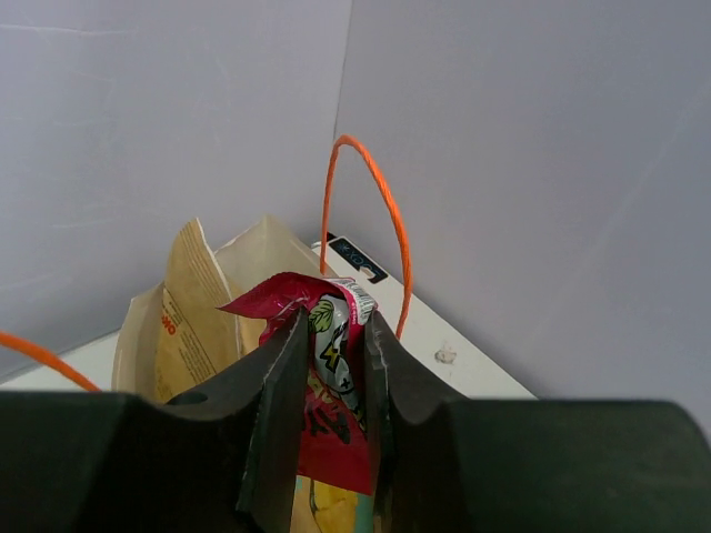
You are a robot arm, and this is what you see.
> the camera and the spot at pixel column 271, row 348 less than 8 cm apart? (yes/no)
no
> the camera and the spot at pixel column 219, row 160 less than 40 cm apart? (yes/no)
no
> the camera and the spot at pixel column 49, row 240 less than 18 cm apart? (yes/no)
no
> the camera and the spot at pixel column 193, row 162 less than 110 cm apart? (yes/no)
yes
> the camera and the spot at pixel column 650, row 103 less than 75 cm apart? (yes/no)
yes
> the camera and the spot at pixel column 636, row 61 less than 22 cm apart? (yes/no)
no
